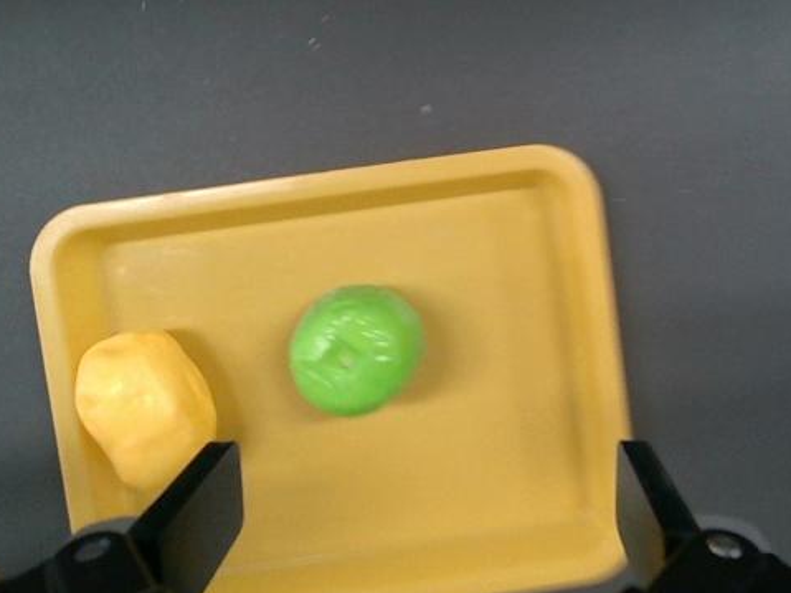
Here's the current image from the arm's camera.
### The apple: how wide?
2.9 inches

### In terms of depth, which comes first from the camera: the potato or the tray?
The potato

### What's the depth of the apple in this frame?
13.1 inches

